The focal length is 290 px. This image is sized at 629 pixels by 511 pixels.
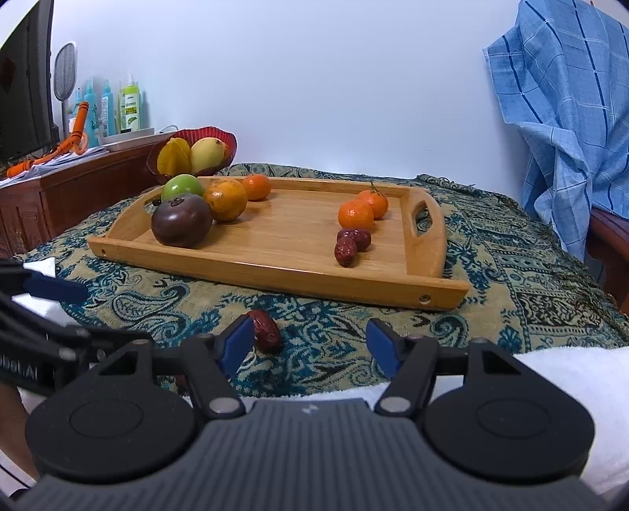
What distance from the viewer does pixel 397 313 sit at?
204mm

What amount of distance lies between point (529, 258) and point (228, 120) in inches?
31.59

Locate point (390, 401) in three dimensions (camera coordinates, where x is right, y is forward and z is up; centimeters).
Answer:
(1.8, 5.8, -3.4)

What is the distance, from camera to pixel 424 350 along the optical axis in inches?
3.26

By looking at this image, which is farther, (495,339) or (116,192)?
(116,192)

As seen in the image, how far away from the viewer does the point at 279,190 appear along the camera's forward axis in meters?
0.441

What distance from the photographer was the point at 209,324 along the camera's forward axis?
20.1 centimetres

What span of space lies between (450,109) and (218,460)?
2.598 feet

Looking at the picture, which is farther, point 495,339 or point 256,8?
point 256,8

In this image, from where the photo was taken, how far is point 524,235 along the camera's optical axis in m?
0.346

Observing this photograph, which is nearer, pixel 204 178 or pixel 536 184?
pixel 204 178

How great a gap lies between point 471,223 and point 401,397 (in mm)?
370

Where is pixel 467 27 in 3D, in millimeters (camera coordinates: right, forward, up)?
(395, 502, 569)

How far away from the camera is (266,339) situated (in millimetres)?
177

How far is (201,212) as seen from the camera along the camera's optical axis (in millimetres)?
272

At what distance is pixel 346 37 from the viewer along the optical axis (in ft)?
1.968

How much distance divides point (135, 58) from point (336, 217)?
99.8cm
